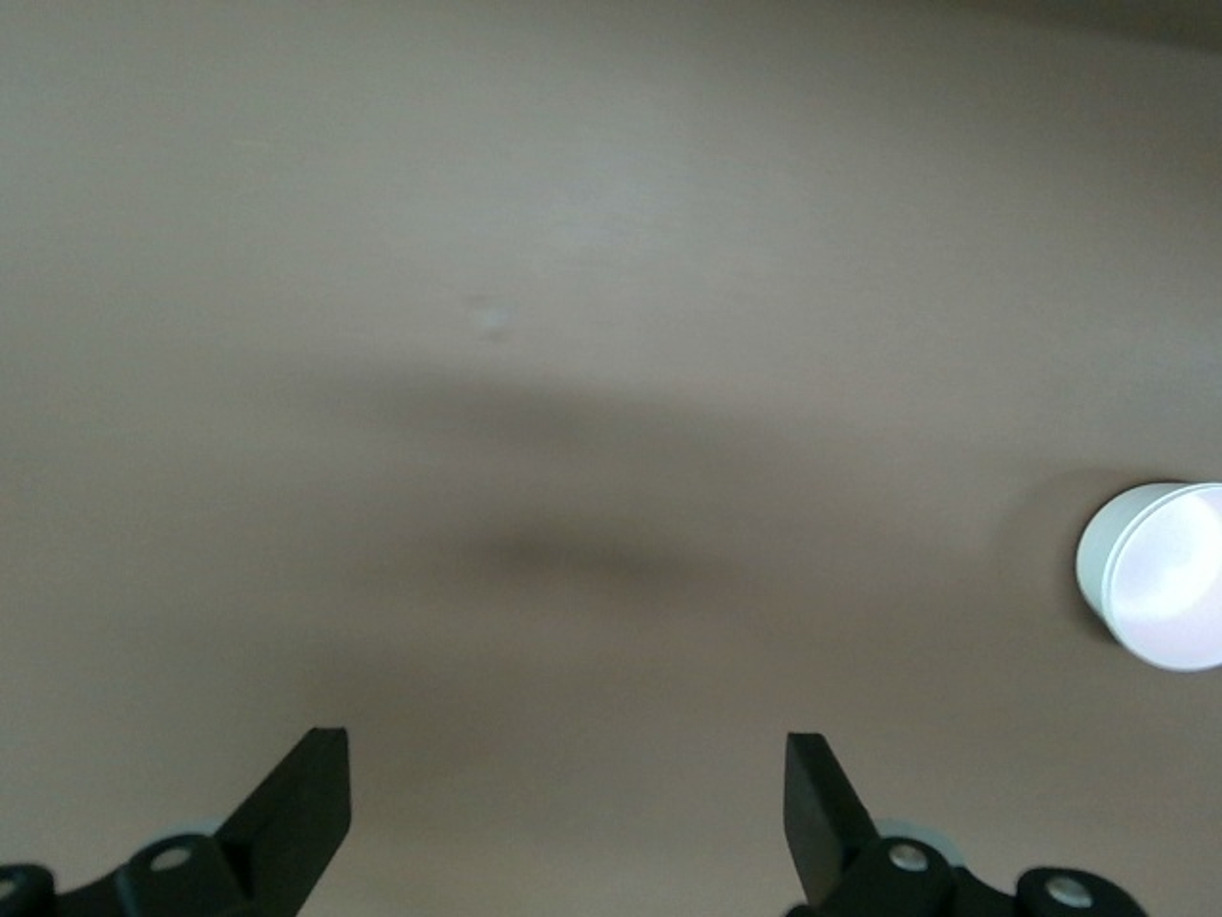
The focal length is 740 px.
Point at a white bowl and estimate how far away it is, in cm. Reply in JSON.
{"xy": [1152, 545], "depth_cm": 45.9}
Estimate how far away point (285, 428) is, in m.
0.449
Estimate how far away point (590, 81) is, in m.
0.408
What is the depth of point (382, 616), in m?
0.483
